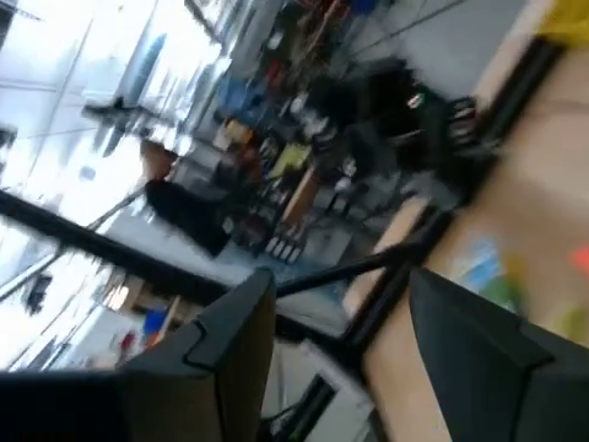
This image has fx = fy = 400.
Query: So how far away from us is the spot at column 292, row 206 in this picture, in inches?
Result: approx. 74.0 inches
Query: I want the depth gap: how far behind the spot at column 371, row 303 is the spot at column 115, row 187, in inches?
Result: approx. 154.5 inches
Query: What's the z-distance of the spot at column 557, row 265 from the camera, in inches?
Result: approx. 15.7 inches
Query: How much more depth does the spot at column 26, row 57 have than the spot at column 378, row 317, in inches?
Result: approx. 95.8 inches
